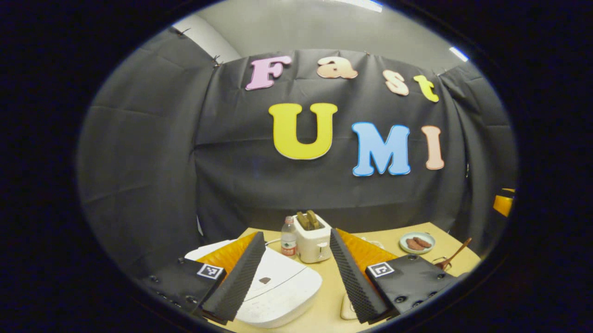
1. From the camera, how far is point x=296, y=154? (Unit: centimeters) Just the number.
61.5
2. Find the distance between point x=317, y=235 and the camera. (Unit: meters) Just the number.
0.352
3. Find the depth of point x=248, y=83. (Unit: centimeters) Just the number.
63.5
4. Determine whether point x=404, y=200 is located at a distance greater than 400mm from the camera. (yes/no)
Yes.
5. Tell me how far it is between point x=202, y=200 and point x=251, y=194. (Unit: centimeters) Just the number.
33.0
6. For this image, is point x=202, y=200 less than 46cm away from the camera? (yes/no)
No.
